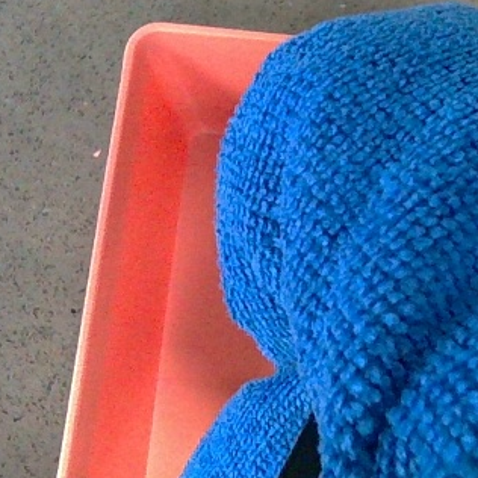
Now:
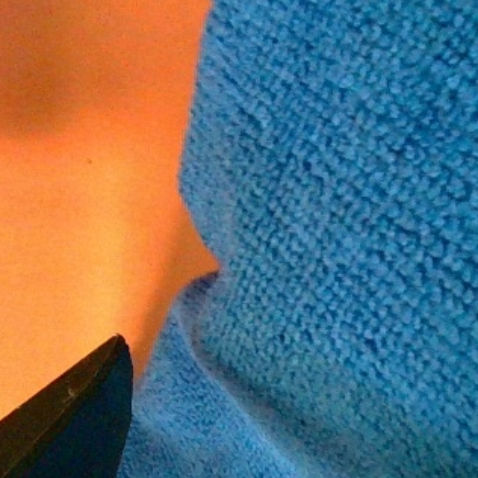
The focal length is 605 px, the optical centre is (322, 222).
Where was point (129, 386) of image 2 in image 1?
on the gripper
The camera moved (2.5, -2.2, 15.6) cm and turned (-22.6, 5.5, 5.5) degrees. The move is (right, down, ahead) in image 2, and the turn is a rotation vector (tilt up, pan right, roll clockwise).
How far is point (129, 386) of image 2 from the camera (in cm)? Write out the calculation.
Same point in image 1: it moves with the camera, so can't triangulate
Depth by eye ≈ 9.3 cm
